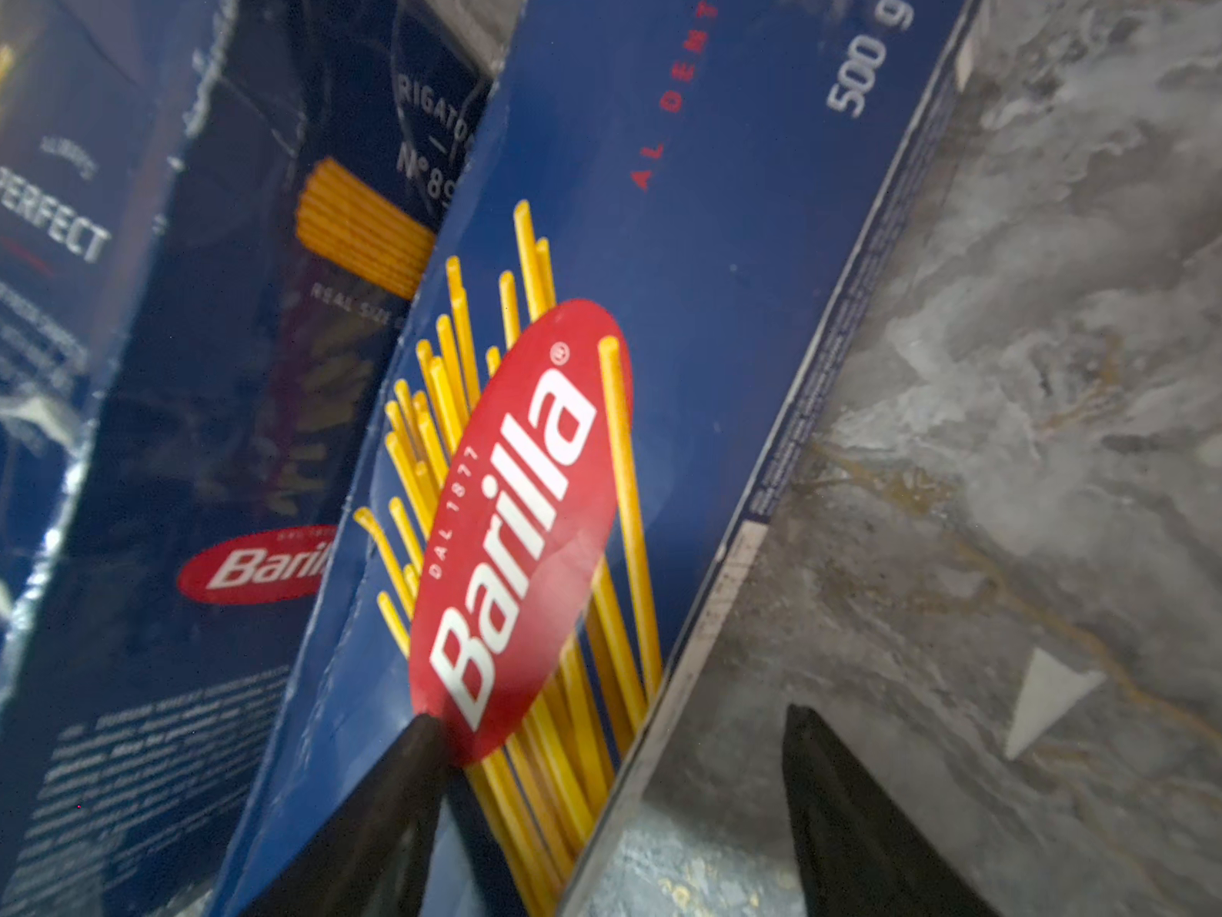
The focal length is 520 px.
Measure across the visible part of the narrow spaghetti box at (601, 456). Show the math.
True span: about 6.9 cm
Opposite edges: (387, 375), (768, 520)
Span in the image = sqrt((768 - 387)^2 + (520 - 375)^2) = 408 px
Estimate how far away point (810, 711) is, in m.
0.09
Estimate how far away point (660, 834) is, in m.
0.11
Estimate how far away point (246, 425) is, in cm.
8.2
